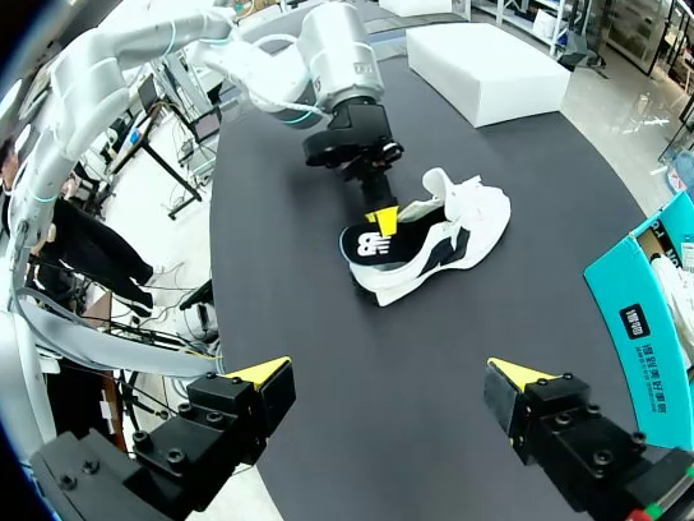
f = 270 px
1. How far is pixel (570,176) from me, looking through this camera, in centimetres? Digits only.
41.1
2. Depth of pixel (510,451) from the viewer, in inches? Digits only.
10.8
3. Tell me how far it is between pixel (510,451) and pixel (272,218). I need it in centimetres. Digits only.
62.2
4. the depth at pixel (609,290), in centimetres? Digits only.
27.4
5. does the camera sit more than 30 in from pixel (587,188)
no
